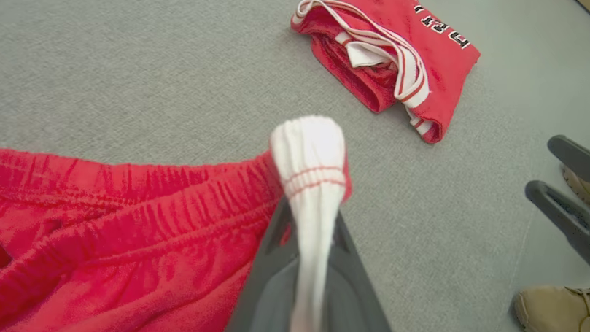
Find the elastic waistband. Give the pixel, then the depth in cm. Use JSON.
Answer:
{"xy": [49, 183], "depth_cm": 20.2}

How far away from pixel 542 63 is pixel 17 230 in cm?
157.1

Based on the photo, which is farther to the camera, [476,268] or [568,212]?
[476,268]

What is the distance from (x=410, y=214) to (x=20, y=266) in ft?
0.803

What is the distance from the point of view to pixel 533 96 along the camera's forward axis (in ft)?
3.755

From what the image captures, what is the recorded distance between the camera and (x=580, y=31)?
1524mm

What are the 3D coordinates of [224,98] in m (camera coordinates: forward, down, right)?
(0.274, -0.052, -0.053)

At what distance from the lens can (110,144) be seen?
225 millimetres

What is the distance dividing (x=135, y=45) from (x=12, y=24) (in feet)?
0.311

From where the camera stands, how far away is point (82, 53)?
0.267 metres

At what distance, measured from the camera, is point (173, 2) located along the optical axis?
333mm

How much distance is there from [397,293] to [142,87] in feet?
0.753

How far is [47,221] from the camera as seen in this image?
0.637 ft

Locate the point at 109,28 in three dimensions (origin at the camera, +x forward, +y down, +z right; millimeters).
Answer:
(291, -113, -152)

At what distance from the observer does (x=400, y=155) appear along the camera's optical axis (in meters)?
0.297

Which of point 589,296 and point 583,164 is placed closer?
point 583,164

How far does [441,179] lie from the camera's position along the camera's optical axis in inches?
11.83

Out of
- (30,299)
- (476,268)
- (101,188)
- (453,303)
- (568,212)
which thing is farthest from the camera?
(476,268)
